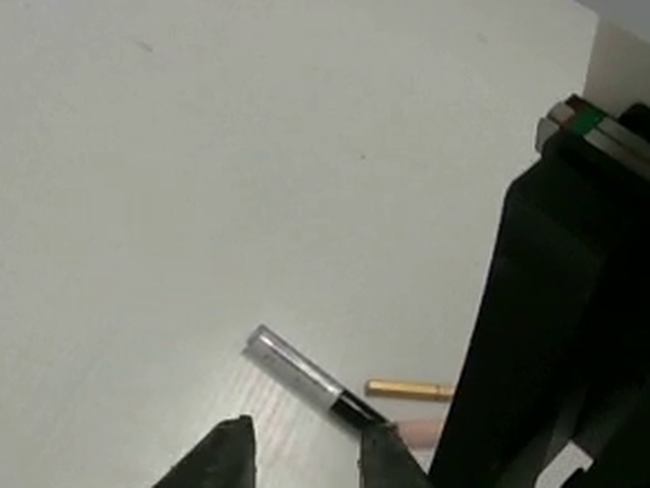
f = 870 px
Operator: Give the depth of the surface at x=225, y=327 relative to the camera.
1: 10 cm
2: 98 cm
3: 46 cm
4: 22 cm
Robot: 3
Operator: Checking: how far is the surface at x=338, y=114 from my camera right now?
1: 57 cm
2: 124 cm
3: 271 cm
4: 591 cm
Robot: 1
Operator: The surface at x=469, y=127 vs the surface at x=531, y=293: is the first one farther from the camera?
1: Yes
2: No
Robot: 1
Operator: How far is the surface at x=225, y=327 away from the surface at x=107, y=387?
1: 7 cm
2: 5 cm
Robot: 1
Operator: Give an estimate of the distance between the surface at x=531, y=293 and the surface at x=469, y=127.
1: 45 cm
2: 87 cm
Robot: 1
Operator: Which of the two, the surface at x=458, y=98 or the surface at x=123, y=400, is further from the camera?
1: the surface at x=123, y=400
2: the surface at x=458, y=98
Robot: 2
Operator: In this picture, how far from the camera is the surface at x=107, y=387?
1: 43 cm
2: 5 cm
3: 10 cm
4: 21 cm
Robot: 1
